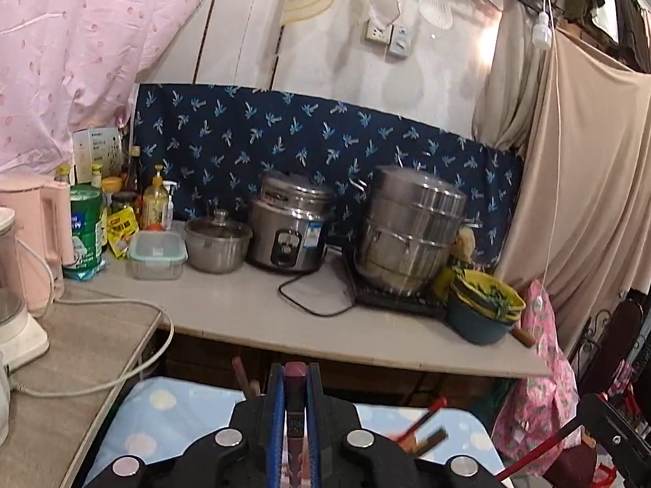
As the crow flies, the blue dotted cloth @ 158,412 to the pink kettle @ 41,200 is four hundred twenty-three millimetres.
In the comparison between the pink kettle @ 41,200 and the steel steamer pot @ 413,215, the closer to the camera is the pink kettle.
The true width of the small pot @ 216,242 is one hundred seventy-three millimetres.
The small pot @ 216,242 sits eight hundred thirty-four millimetres from the camera.
Of the blue dotted cloth @ 158,412 and the rice cooker @ 289,212, the one nearer the lens is the blue dotted cloth.
